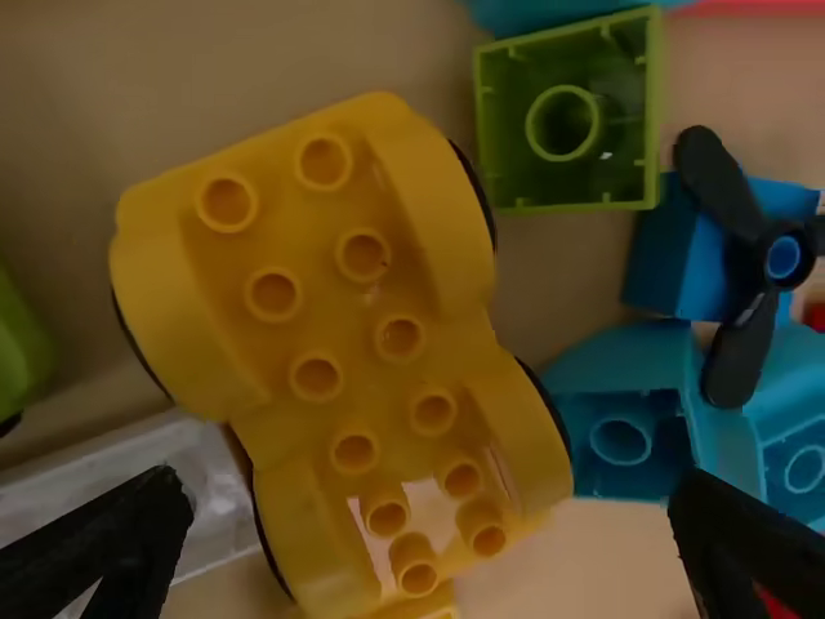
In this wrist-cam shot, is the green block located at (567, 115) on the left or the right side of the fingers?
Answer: Right.
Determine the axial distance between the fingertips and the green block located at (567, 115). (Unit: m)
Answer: 0.033 m.
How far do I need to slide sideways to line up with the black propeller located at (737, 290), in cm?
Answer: Right by 6.9 cm.
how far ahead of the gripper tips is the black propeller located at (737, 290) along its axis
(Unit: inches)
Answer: 1.2 in.
